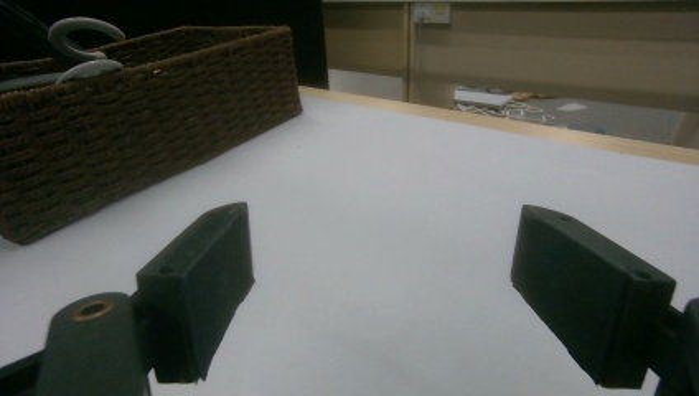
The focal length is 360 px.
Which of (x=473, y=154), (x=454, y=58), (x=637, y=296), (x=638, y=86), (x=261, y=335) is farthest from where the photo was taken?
(x=454, y=58)

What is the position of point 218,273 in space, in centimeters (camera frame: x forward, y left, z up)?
(7.8, 2.8, -1.6)

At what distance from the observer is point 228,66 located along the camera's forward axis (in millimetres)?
427

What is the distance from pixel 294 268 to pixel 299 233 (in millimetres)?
41

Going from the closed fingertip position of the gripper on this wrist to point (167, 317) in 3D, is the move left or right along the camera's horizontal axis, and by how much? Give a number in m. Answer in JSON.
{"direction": "left", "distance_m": 0.042}

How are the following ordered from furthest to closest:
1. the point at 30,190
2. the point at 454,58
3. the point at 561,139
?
the point at 454,58
the point at 561,139
the point at 30,190

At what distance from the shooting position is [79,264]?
292mm

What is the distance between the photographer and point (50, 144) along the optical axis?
31.5 cm

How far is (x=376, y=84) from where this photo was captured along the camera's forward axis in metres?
1.82

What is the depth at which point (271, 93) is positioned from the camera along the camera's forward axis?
48.6 centimetres

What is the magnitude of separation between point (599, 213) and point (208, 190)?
1.199 feet

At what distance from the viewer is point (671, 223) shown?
27.9 cm

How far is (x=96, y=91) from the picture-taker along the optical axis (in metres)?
0.33

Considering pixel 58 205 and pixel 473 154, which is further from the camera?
pixel 473 154

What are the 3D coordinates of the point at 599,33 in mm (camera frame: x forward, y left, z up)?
(1270, -899, 592)

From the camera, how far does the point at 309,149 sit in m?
0.44

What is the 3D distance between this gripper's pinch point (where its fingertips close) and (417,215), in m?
0.21

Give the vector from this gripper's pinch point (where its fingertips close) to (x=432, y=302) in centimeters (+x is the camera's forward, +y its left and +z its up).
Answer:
(12.1, -4.6, -5.9)

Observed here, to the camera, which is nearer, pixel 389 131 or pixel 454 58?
pixel 389 131

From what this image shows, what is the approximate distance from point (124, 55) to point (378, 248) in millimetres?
501

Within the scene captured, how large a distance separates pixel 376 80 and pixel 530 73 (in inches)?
27.59

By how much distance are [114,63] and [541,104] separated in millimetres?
2303

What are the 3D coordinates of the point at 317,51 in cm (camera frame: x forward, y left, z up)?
(122.8, 10.6, 50.6)

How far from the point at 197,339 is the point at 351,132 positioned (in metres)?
0.42

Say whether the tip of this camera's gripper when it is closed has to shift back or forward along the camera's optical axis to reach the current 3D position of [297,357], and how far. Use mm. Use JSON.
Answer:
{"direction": "forward", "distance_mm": 97}

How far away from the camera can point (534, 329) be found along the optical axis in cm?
21.1
